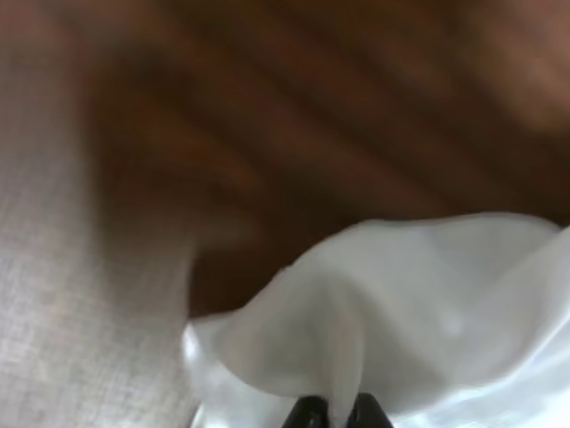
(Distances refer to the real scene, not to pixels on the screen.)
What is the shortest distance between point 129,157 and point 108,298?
0.033 metres

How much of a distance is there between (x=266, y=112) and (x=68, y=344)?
7.2 cm

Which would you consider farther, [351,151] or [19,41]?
[351,151]

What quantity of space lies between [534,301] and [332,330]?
6.1cm

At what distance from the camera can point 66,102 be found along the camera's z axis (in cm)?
11.4

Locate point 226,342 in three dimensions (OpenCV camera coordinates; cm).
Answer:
(-1.4, 3.2, 12.7)

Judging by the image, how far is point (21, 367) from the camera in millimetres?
122

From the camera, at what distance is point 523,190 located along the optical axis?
145mm

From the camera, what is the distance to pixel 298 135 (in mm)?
126

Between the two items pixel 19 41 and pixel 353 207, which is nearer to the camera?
pixel 19 41

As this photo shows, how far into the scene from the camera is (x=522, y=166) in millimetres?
143

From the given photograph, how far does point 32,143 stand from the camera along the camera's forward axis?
114 mm

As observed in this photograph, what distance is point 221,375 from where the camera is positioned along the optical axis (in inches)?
5.01

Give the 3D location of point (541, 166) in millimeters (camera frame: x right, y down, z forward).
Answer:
(76, -14, 144)

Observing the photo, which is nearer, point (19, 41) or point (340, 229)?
point (19, 41)

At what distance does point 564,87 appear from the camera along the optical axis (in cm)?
14.1

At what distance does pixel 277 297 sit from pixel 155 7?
7.1cm

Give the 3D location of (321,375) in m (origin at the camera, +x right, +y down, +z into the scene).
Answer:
(0.009, 0.040, 0.124)

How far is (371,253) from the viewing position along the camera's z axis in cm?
13.1

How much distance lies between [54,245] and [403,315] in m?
0.086
